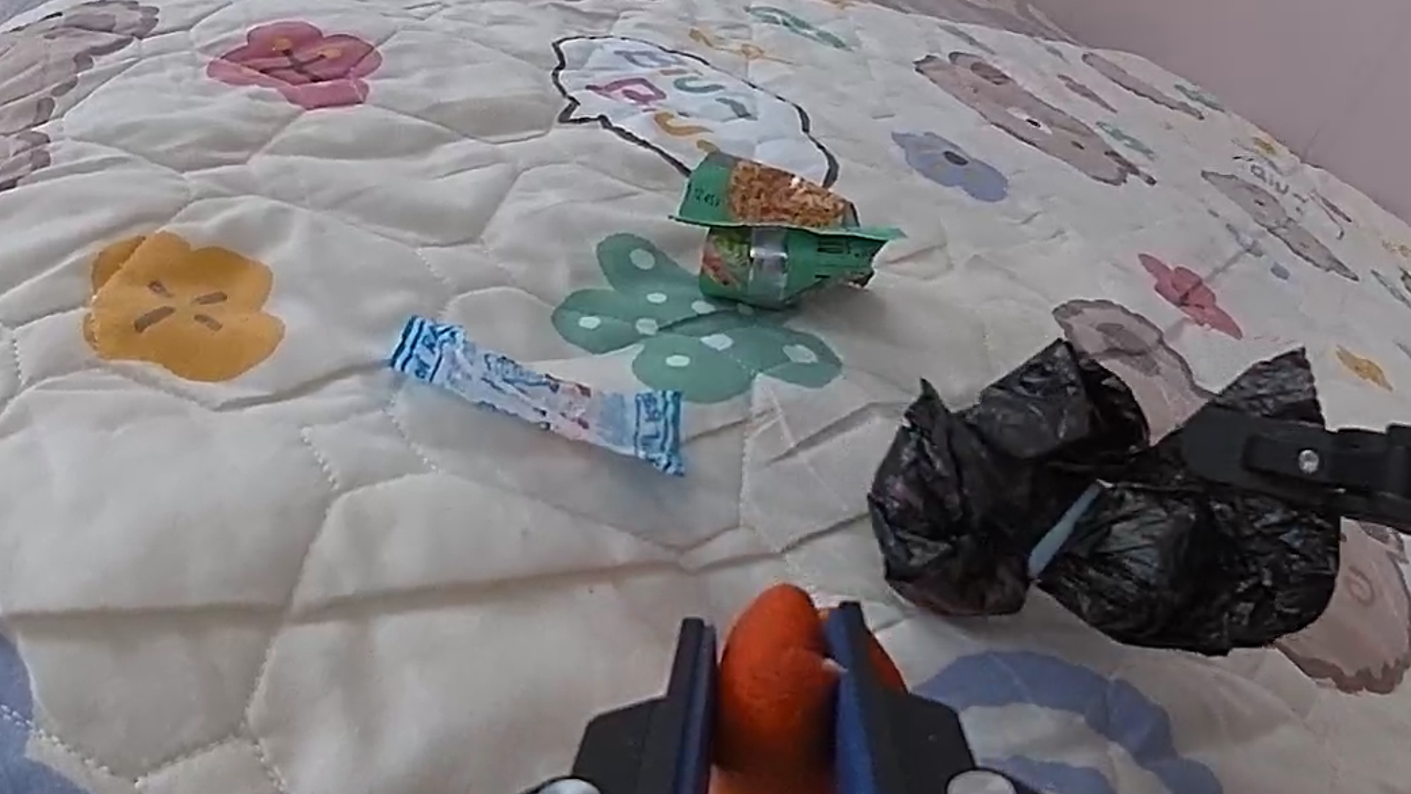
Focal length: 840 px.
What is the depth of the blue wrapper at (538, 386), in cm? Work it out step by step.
True size ≈ 8.0 cm
Endpoints: (400, 336), (682, 438)
Size in the image = sqrt((682 - 400)^2 + (438 - 336)^2) = 300 px
Depth = focal length * true size / size in the image = 840 * 8.0 / 300 = 22.4 cm
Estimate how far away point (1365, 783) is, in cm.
21.0
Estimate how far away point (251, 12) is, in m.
0.32
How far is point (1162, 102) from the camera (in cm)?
114.7
